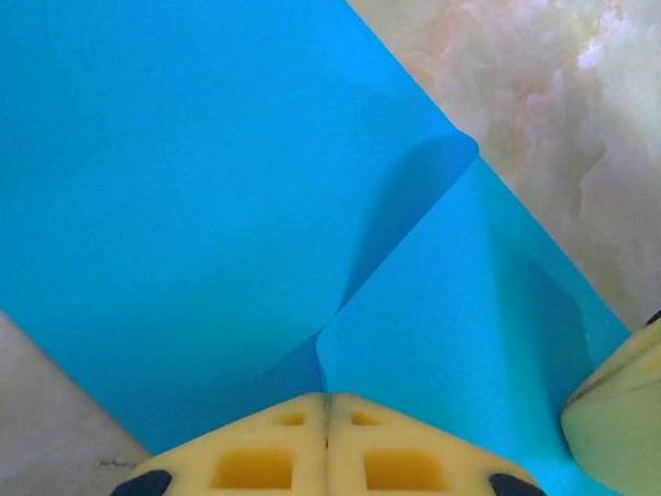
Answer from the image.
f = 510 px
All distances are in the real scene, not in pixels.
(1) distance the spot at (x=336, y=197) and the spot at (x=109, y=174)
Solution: 4.6 centimetres
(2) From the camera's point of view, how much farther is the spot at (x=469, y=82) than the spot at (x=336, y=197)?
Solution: 2.6 centimetres
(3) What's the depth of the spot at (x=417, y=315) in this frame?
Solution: 11.3 centimetres
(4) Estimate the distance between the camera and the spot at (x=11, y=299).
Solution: 8.1 centimetres
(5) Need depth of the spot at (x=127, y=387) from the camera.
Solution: 8.5 centimetres
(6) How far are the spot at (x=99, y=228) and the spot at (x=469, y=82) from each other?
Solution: 10.1 centimetres
